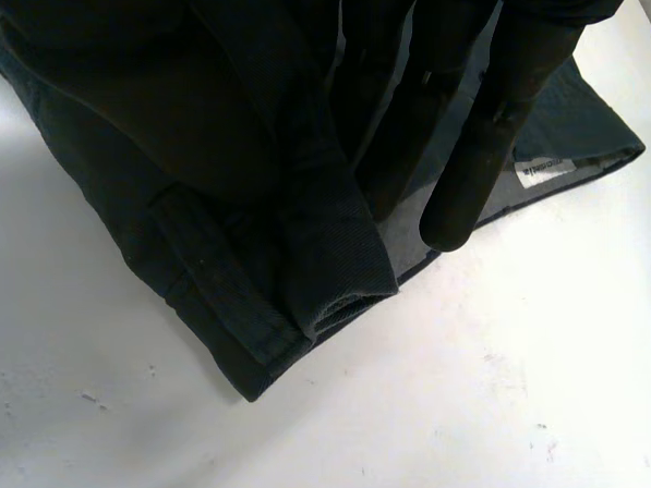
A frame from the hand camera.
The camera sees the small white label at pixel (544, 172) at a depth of 276 mm.
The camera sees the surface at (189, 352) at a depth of 127 mm.
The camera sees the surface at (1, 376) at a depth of 102 mm.
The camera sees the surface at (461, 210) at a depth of 123 mm.
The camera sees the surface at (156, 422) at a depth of 117 mm.
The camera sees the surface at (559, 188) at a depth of 283 mm.
